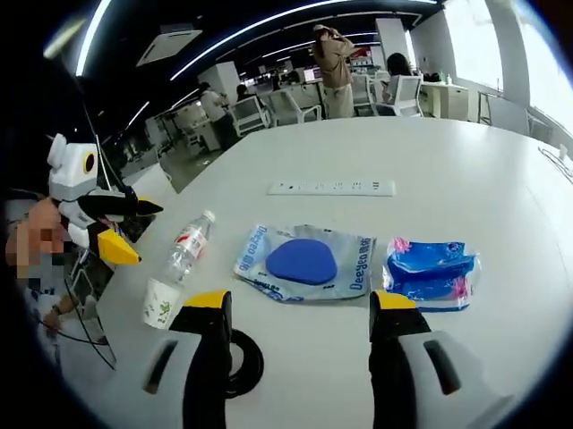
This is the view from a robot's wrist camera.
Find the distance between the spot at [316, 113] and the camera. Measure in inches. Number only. 80.2
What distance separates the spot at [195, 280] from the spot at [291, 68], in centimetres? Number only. 358.6
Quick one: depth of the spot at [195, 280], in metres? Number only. 0.306
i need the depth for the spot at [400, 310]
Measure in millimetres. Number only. 75
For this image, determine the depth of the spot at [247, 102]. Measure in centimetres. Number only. 237.8
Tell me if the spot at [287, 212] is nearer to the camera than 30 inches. Yes.
